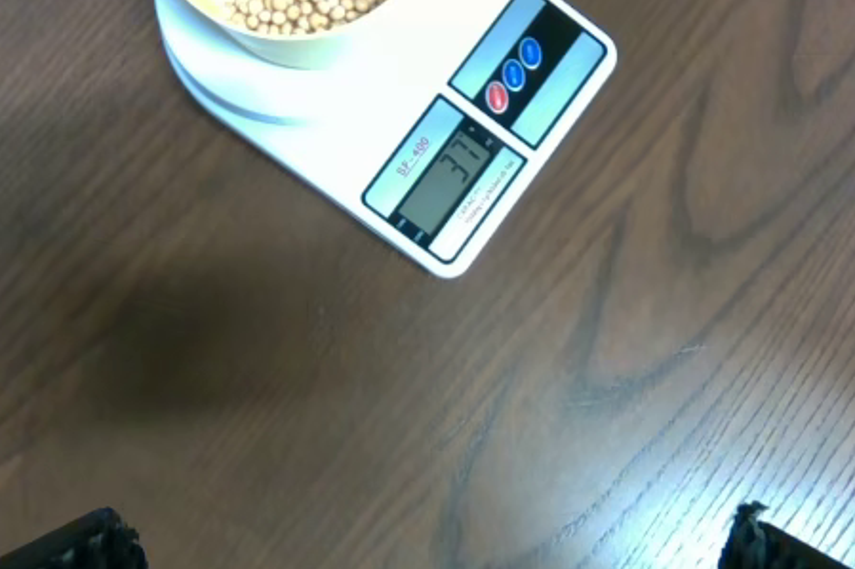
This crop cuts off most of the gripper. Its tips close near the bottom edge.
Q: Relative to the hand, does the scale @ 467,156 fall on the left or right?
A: right
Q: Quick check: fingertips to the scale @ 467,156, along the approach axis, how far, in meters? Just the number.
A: 0.244
